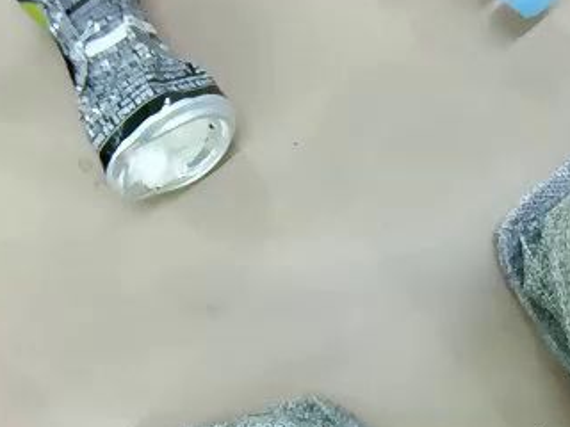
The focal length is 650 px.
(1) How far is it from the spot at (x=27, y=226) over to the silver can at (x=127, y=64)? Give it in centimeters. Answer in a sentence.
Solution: The vector from the spot at (x=27, y=226) to the silver can at (x=127, y=64) has a length of 10.0cm.
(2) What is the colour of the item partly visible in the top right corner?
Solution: Light blue
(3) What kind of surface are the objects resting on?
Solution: A plain beige surface
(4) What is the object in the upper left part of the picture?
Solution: It is a crushed drink can.
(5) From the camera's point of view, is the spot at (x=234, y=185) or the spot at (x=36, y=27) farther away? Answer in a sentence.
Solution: Of the spot at (x=36, y=27) and the spot at (x=234, y=185), the camera is farther from the spot at (x=36, y=27).
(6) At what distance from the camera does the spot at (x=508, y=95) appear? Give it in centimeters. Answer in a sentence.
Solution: From the viewpoint of this photo, the spot at (x=508, y=95) is 25.5cm away.
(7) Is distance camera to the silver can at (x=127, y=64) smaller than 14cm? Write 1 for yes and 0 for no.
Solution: 0
